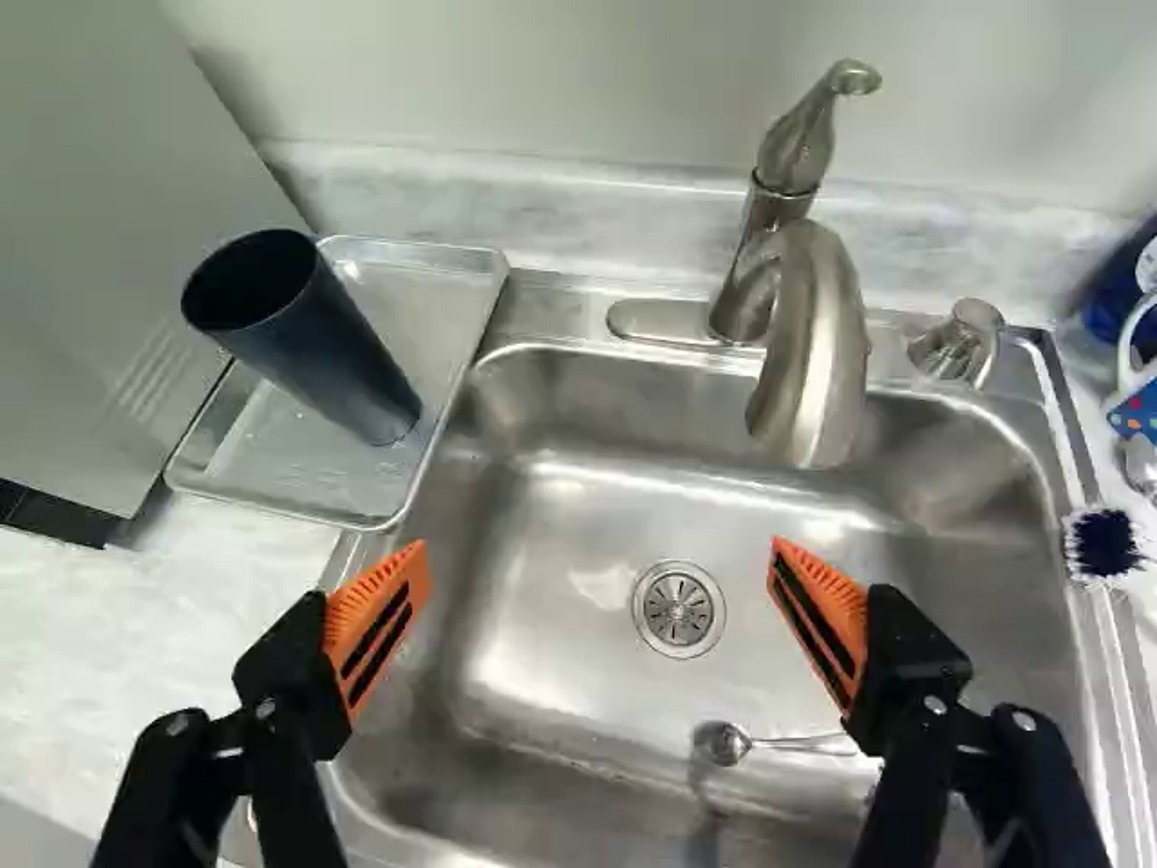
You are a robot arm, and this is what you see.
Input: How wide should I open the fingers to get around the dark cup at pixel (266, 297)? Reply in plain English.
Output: Looks like 0.080 m.
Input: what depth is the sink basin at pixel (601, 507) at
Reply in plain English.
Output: 0.581 m.
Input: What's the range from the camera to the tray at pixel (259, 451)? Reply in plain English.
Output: The camera is 0.407 m from the tray at pixel (259, 451).
